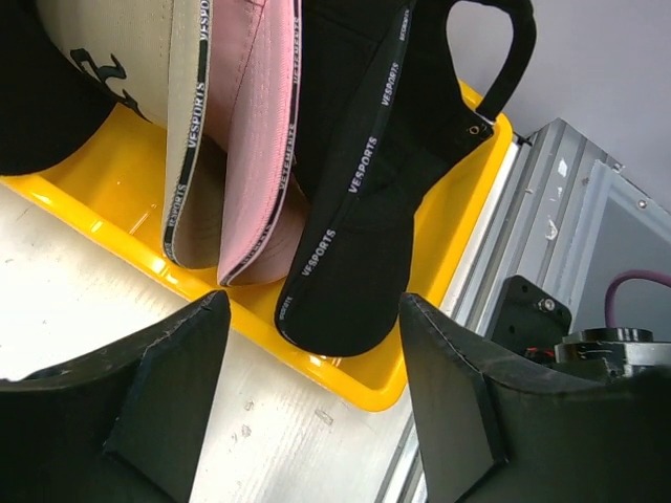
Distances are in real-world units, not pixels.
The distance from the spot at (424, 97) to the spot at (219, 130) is eighteen centimetres.
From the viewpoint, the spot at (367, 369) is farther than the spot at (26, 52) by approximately six centimetres.
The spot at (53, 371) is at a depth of eight centimetres.
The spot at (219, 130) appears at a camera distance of twenty-one centimetres.
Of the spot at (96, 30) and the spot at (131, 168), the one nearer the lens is the spot at (96, 30).
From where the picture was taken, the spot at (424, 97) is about thirty-two centimetres away.
